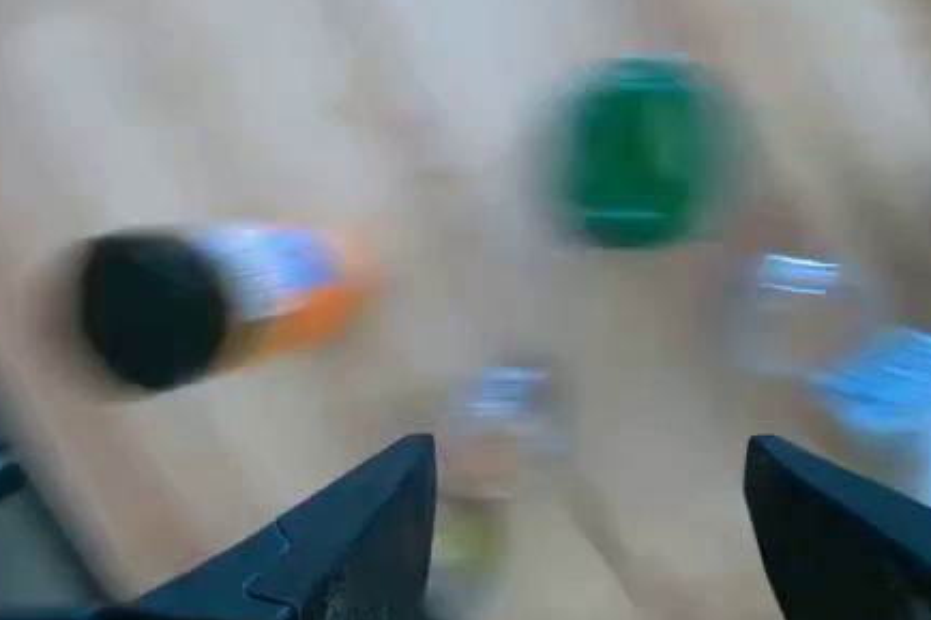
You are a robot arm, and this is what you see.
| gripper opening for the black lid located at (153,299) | 4.1 cm |
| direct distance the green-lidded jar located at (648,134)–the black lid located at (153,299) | 13.5 cm |
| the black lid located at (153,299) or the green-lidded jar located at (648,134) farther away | the black lid |
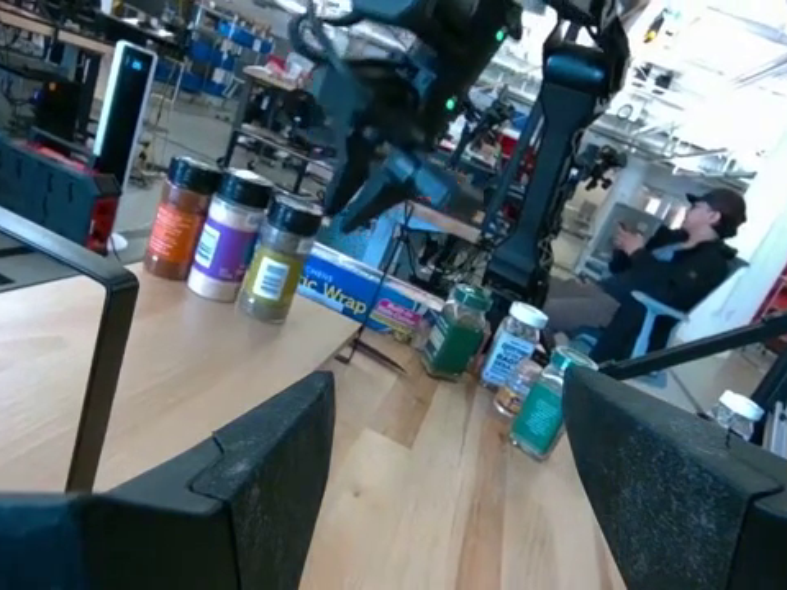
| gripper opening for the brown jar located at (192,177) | 4.0 cm |
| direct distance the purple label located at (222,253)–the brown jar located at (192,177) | 6.7 cm |
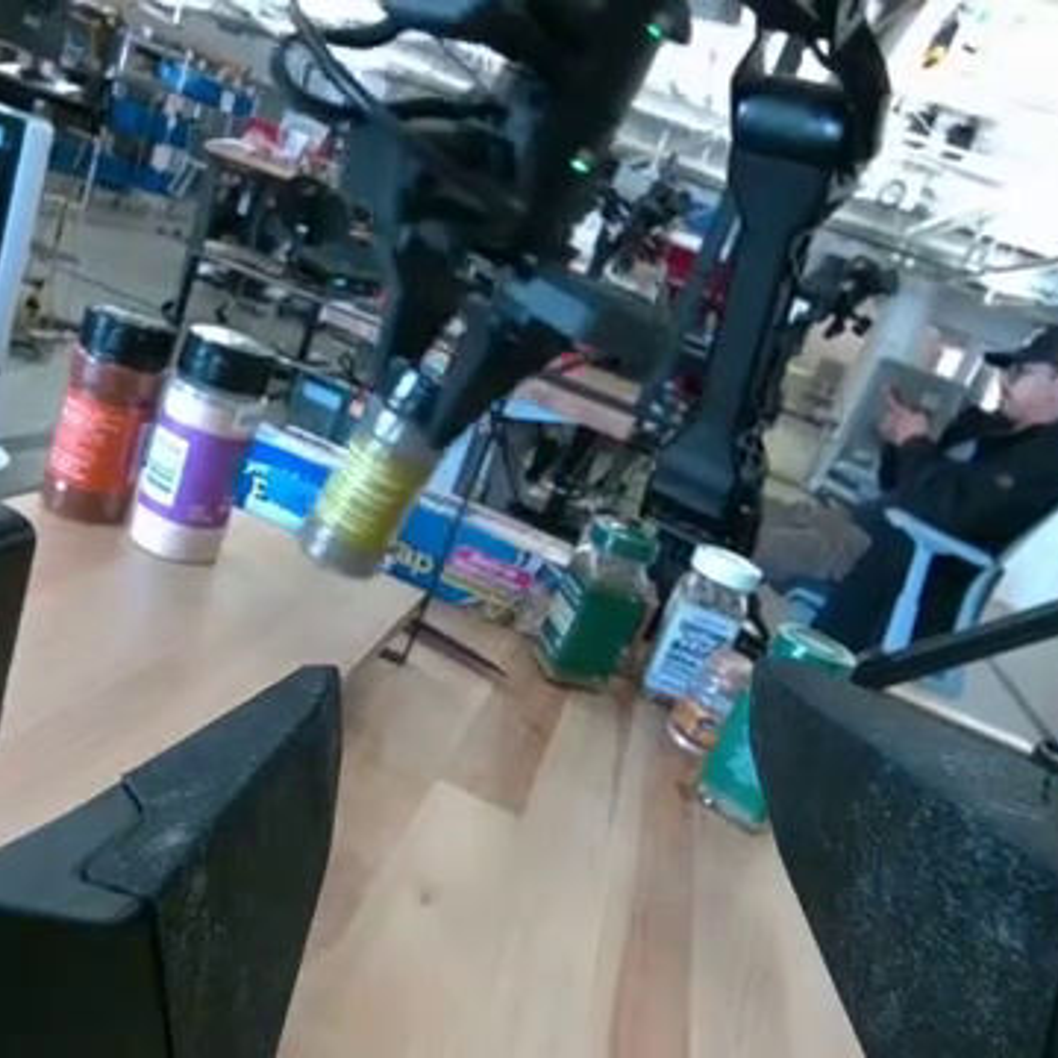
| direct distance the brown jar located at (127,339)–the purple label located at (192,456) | 6.3 cm |
